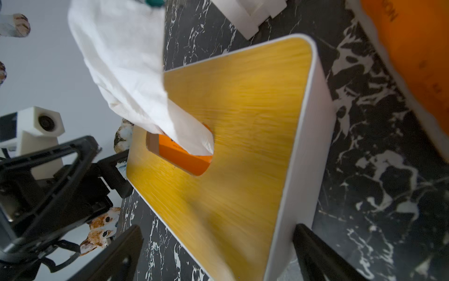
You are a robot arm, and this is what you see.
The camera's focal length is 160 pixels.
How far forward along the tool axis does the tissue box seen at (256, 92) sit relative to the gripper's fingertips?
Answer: Around 3.0 centimeters.
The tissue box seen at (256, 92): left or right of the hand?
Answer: Right.
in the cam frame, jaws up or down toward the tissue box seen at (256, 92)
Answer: Up.
